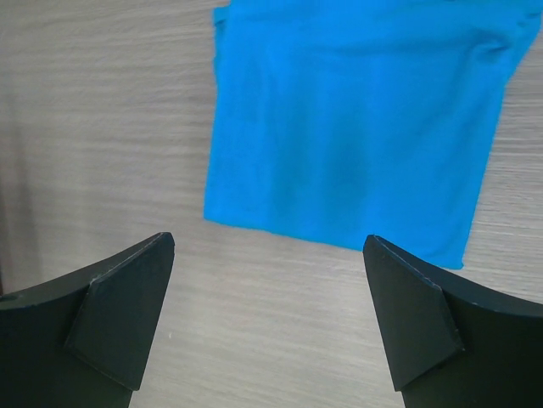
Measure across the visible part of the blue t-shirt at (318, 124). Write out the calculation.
Physical size ≈ 21.7 cm
Opposite edges: (215, 119), (494, 134)
Size in pixels = √((494 - 215)² + (134 - 119)²) = 279 px
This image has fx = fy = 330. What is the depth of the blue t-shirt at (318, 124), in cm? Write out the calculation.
Depth = focal length · physical size / size in pixels = 330 · 21.7 / 279 = 25.7 cm
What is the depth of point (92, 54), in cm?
36.3
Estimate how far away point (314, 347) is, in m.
0.31
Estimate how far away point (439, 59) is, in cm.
23.6
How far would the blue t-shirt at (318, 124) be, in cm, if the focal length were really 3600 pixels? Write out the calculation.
Depth = focal length · physical size / size in pixels = 3600 · 21.7 / 279 = 280.0 cm
